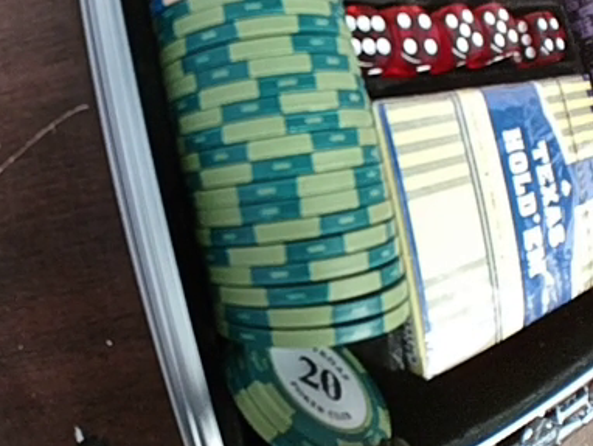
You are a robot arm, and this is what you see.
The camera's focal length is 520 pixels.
Which object has the greater depth, pixel 55,160 or pixel 534,98? Pixel 534,98
Does pixel 81,432 fall at a range of less than 20 cm from the camera? (yes/no) Yes
What's the depth of pixel 210,171 in this frame? Round it. 9 cm
camera to pixel 196,226 distance pls
Round it. 9 cm
Distance of pixel 233,386 from the lens? Round it. 9 cm
